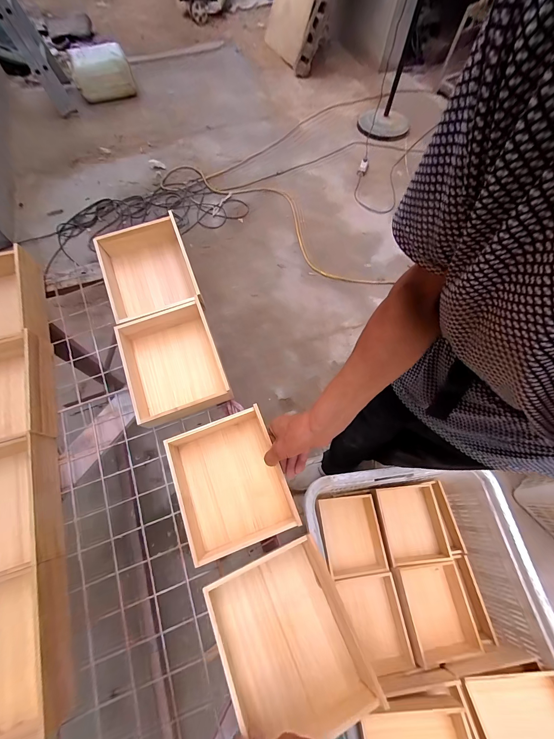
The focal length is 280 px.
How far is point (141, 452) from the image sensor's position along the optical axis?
575 millimetres

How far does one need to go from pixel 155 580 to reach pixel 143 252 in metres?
0.727

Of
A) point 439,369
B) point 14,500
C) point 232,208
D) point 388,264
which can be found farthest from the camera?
point 232,208

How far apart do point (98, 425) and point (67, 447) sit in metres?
0.072

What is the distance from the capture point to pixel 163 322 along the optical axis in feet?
2.095

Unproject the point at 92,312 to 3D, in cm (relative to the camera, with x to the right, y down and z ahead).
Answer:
(-45.7, -13.8, 68.1)

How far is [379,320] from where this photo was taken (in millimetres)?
399

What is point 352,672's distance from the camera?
1.409ft

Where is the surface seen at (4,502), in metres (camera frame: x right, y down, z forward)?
(-0.525, 0.255, 0.507)

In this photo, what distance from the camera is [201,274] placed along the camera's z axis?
5.451ft

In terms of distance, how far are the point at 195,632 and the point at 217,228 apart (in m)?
1.938

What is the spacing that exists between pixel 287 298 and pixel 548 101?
1.499 m

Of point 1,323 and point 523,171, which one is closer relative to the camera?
point 523,171

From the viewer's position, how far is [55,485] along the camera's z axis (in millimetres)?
531

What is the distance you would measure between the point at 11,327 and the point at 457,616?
5.124ft

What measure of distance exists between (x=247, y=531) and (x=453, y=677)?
69.7cm

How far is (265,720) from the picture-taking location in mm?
367

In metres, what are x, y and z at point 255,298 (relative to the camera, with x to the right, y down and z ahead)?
(-0.129, -0.401, 1.619)

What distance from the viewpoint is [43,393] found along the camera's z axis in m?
0.566

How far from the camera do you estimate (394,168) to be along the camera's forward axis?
2.032 metres

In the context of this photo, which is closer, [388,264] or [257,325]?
[257,325]

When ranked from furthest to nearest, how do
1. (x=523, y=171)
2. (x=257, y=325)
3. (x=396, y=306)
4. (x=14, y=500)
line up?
(x=257, y=325) → (x=14, y=500) → (x=396, y=306) → (x=523, y=171)
